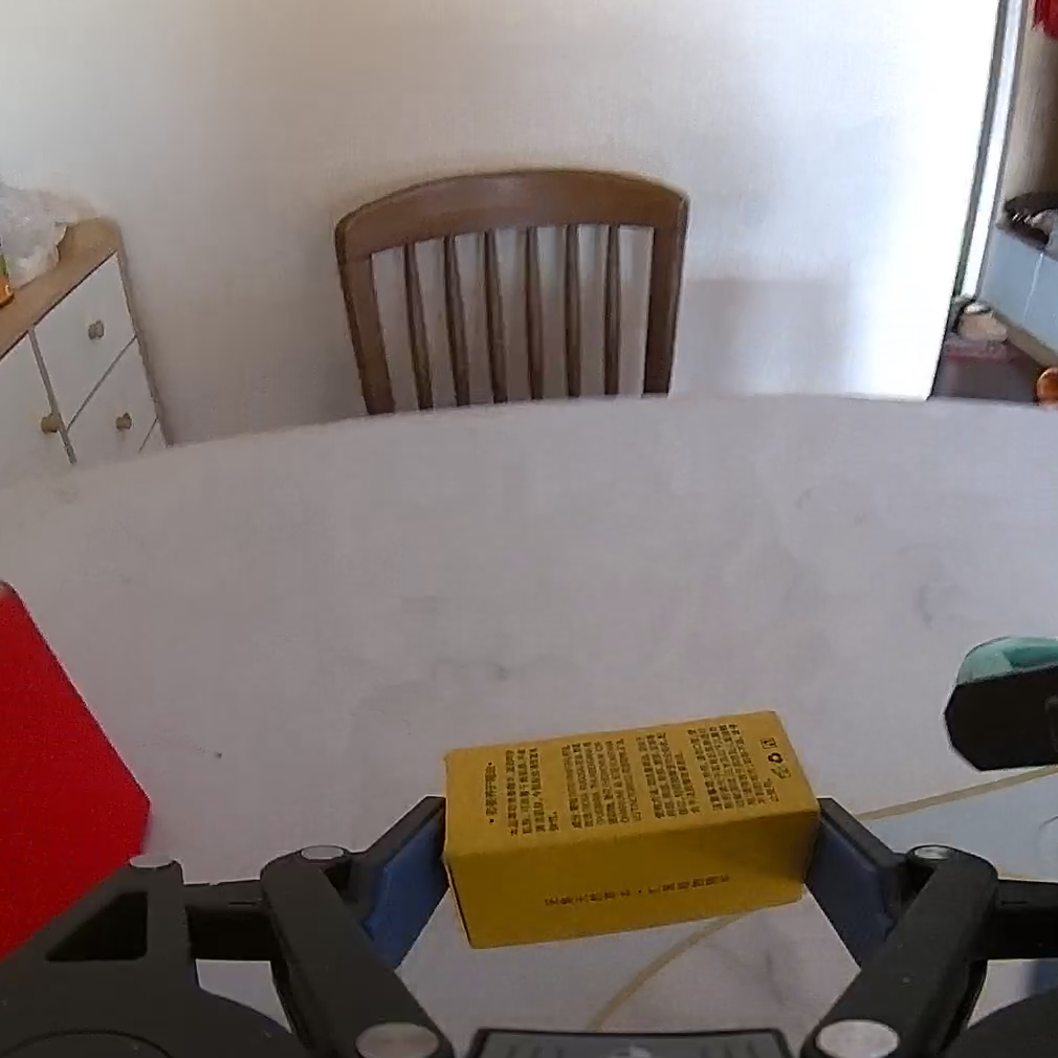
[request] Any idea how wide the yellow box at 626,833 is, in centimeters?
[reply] ~4 cm
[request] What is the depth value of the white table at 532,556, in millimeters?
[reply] ~355 mm
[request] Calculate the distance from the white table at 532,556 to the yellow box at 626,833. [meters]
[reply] ~0.24 m
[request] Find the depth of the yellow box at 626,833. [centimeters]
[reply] ~13 cm
